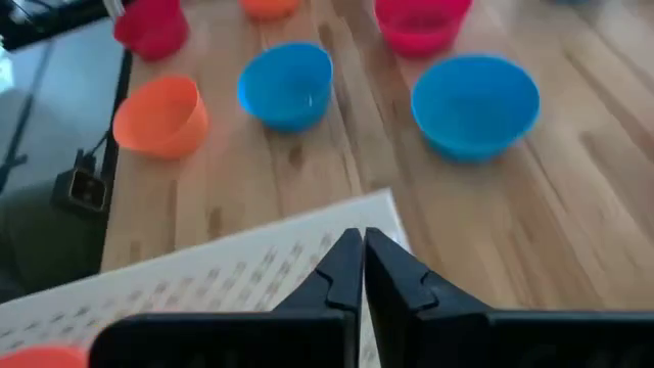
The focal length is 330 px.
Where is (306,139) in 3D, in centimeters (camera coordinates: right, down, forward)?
(-3.2, -5.6, 40.4)

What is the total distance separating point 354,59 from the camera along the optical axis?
1.476 feet

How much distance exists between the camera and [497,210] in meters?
0.321

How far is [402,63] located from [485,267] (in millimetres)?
268

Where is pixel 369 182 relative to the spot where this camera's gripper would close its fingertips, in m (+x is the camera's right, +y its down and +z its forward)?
(0.029, -0.022, 0.254)

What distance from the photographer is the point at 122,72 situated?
55.0cm

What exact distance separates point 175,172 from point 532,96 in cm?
41.4

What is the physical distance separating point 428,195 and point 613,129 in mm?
196

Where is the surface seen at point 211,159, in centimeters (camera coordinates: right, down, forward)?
(-15.4, -3.2, 42.0)

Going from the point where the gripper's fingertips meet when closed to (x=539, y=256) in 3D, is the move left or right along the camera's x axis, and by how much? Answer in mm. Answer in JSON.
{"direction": "right", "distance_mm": 174}

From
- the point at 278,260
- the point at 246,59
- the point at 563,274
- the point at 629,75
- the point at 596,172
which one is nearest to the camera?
the point at 278,260

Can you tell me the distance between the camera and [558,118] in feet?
1.145

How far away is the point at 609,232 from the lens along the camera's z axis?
29.1 cm

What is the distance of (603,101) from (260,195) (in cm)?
38.3

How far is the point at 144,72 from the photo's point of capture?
53.7 cm

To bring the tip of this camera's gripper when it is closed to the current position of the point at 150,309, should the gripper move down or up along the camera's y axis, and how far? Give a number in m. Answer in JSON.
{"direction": "down", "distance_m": 0.048}

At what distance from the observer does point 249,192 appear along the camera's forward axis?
15.18 inches

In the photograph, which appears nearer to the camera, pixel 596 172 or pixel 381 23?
pixel 596 172

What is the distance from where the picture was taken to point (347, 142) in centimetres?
39.1

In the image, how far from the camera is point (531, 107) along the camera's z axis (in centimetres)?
31.8

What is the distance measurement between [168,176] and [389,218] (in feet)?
1.135

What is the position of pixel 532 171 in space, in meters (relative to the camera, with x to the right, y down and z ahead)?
(0.200, -0.014, 0.330)

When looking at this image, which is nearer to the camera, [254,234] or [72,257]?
[254,234]

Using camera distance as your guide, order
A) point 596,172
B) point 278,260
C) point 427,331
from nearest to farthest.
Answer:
point 427,331, point 278,260, point 596,172

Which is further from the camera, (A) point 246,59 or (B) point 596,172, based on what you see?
(A) point 246,59

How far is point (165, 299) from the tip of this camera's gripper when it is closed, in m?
0.130

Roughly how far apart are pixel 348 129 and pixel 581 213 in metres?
0.249
